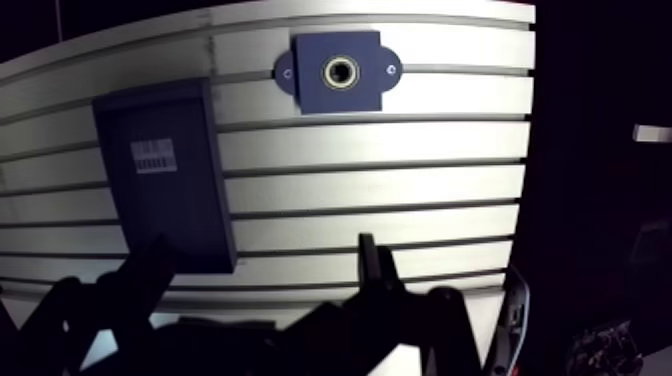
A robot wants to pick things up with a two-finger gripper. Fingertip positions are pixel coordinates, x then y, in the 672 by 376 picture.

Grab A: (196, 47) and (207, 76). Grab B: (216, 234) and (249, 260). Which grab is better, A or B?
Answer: B

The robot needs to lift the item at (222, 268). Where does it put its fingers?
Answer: [[96, 162], [137, 180]]

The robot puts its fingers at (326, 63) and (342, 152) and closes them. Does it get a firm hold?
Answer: No

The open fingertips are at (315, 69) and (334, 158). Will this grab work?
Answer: No

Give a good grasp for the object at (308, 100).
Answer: [[337, 23], [341, 116]]

